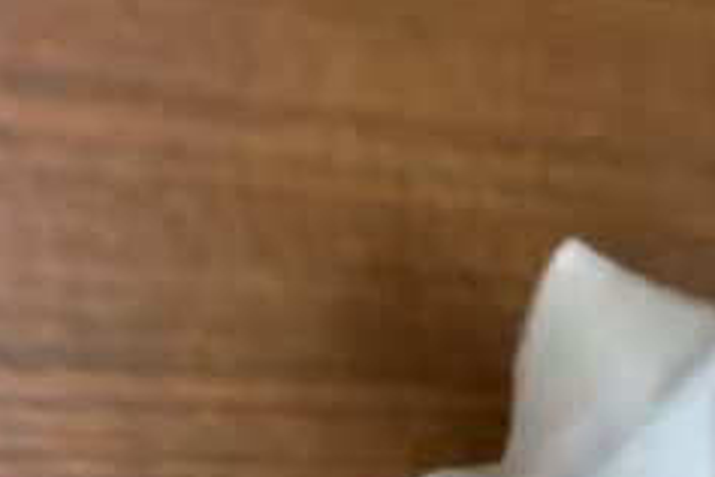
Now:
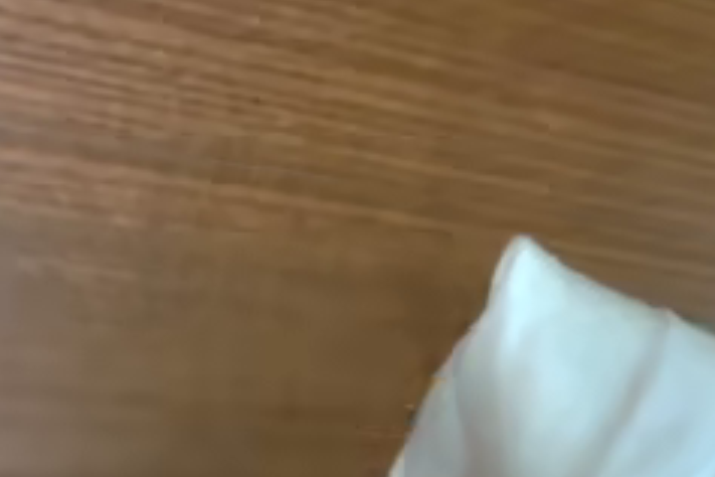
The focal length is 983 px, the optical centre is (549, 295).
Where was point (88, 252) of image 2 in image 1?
out of view
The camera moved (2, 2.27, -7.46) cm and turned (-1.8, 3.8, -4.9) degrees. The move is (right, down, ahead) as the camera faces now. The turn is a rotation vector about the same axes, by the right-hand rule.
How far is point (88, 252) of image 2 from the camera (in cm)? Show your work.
Match in image 1: out of view, so can't triangulate
Depth by eye: about 16.5 cm
